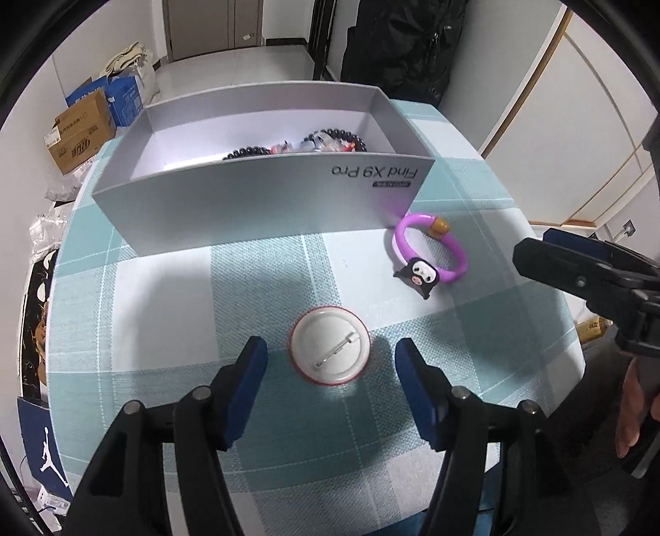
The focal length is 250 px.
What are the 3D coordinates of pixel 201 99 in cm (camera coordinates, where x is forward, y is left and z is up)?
(13.0, 9.2, 13.0)

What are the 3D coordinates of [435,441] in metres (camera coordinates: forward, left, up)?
(0.063, -0.033, -0.051)

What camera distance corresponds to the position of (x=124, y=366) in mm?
104

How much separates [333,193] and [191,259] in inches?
3.66

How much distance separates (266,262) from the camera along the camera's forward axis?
0.145 meters

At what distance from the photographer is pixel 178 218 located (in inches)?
4.52

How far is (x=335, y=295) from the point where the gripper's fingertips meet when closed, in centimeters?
2.9

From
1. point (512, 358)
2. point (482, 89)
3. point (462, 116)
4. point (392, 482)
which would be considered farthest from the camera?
point (462, 116)

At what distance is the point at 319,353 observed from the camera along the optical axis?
0.124 metres

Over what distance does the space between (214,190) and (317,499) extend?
0.524 feet

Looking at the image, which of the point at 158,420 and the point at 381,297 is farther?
the point at 381,297

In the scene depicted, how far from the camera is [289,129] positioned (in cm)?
17.5

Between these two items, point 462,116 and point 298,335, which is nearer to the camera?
point 298,335

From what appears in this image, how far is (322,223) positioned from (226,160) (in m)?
0.071

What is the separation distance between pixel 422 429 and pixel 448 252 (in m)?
0.128

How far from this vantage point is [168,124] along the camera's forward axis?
0.449 feet

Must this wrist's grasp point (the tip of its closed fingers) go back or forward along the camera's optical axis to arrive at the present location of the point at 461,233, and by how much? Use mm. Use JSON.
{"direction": "forward", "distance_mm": 45}

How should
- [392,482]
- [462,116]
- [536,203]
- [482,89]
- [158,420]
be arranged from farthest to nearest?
[536,203] > [462,116] > [482,89] > [392,482] > [158,420]

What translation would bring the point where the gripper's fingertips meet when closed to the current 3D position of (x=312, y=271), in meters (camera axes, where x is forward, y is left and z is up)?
(0.016, 0.010, 0.040)

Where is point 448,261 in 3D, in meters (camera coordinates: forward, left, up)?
(0.162, -0.082, 0.014)

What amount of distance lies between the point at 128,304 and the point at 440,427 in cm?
17.0

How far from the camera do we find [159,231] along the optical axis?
12.0 cm

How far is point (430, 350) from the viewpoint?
0.439 feet

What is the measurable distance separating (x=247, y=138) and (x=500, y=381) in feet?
0.843

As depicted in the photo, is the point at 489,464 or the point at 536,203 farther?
the point at 536,203

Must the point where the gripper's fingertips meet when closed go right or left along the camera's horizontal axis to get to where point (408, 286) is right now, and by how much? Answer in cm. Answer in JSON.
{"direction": "right", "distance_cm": 4.9}

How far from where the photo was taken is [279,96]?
5.80 inches
